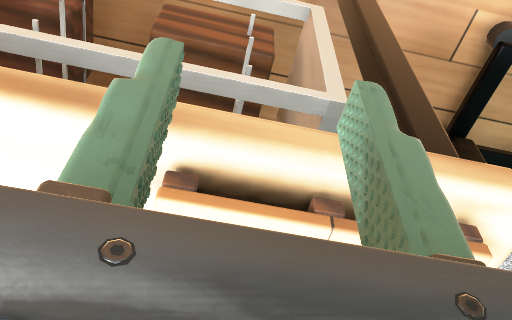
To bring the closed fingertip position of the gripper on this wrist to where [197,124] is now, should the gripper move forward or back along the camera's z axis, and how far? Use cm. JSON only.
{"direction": "forward", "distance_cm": 19.2}

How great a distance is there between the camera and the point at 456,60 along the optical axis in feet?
3.599

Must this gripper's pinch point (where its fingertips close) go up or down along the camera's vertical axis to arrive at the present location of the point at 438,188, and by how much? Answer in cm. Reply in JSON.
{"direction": "down", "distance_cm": 3.1}

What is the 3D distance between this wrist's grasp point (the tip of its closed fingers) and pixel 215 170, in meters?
0.206

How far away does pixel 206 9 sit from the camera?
1034mm

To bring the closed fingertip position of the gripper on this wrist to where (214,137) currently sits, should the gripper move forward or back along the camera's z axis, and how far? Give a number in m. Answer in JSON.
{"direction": "forward", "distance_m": 0.189}

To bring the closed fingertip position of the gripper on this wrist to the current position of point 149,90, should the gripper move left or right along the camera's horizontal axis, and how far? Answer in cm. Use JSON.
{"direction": "left", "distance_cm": 3.0}

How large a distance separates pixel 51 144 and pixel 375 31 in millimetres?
489

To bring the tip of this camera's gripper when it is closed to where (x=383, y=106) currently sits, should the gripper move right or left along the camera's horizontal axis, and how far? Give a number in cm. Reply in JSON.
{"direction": "right", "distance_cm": 3.5}

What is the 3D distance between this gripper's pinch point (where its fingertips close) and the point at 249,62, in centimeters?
66.8

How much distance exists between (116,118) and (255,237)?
5.2cm

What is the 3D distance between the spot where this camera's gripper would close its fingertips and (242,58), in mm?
665

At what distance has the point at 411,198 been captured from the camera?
0.103 meters

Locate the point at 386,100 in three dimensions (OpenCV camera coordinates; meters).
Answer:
(0.040, -0.018, 0.140)

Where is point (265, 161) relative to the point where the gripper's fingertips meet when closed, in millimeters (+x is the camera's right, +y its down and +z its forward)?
(4, 25, 195)

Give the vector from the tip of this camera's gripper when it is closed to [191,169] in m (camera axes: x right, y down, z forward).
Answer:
(-0.053, 0.032, 0.201)

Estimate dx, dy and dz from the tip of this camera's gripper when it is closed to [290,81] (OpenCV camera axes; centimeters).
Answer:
(6.8, -13.7, 78.4)

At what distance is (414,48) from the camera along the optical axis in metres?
1.080

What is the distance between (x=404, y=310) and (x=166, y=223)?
0.116 ft

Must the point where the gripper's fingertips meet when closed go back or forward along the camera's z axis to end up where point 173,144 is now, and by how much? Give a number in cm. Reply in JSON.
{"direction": "forward", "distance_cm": 18.7}
